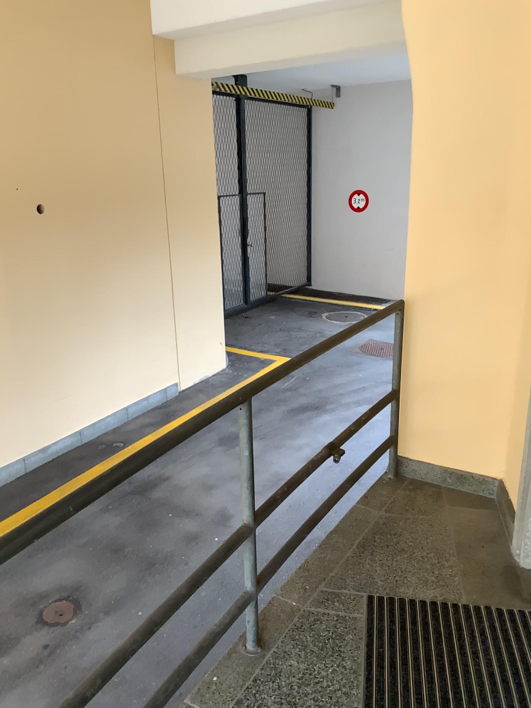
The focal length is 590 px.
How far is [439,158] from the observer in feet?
8.61

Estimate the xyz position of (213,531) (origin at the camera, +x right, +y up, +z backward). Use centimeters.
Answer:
(-36, -130, -415)

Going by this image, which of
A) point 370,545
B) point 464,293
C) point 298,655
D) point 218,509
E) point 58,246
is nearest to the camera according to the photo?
point 298,655

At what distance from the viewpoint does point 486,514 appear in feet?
8.87

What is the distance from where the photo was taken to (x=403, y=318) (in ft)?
9.33

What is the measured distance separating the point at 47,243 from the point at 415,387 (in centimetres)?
340

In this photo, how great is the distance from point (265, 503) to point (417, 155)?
174cm

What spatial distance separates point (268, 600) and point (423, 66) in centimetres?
229

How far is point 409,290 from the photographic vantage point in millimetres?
2828

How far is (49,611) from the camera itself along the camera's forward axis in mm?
3410

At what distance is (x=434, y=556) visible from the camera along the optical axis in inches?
95.7

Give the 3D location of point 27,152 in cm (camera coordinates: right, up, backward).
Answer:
(-188, 154, -466)

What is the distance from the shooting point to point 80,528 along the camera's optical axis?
423cm

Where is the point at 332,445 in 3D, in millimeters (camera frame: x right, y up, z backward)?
(277, -407, -2414)

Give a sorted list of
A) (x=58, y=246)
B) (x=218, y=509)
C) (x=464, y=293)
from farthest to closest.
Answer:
(x=58, y=246) > (x=218, y=509) > (x=464, y=293)

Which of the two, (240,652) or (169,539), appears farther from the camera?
(169,539)

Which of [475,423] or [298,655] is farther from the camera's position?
[475,423]

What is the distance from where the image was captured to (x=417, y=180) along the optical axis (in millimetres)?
2699

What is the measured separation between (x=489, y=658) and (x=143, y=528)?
9.01ft

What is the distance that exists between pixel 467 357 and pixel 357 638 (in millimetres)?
1390

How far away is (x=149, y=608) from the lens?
3.42 m

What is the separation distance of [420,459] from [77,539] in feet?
8.14

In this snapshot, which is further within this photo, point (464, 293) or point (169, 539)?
point (169, 539)
